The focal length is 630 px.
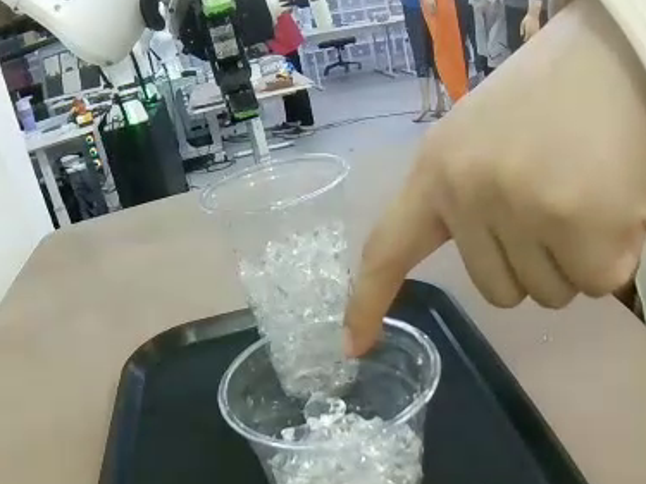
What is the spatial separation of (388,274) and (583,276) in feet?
0.258

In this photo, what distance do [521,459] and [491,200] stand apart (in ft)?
0.577

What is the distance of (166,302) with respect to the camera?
577 mm

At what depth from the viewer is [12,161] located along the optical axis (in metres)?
1.707

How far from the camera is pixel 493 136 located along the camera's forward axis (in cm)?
19.6

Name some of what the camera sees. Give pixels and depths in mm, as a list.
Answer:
- shorter cup (340, 450): 222 mm

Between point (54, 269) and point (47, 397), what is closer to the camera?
point (47, 397)

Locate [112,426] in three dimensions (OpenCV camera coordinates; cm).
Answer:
(-13.8, 12.1, 38.5)

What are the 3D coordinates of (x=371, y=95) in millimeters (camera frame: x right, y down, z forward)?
(441, -1286, 5430)

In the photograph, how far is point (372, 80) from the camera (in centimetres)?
572.2

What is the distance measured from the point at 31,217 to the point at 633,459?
1.809 meters

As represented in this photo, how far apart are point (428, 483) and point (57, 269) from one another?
1.910ft

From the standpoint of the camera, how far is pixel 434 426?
0.349 metres

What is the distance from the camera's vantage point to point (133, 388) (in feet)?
1.434

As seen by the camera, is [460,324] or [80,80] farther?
[80,80]

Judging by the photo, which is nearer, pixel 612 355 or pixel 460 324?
pixel 612 355

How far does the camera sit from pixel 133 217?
858 mm

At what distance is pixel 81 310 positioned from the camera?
60.2 cm
